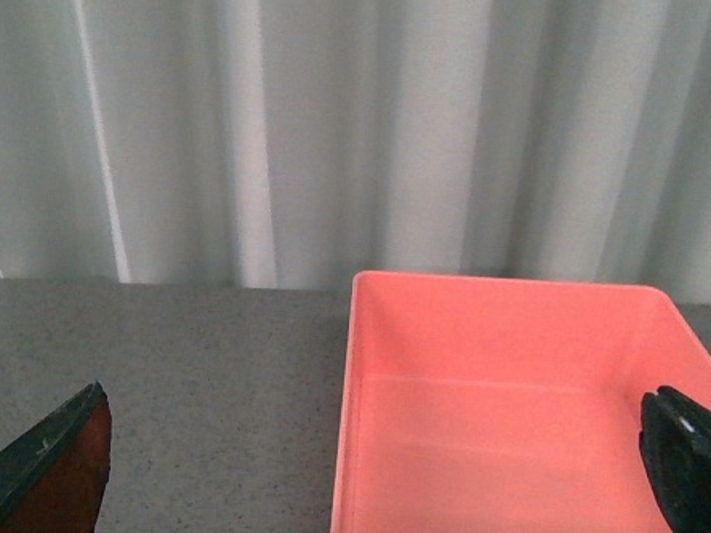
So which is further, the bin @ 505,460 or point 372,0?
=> Point 372,0
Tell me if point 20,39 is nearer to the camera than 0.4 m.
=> No
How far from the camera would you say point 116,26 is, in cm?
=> Approx. 55 cm
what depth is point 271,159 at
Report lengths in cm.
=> Approx. 62 cm
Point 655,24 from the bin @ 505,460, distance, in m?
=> Approx. 0.39 m
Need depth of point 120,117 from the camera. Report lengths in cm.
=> Approx. 60 cm
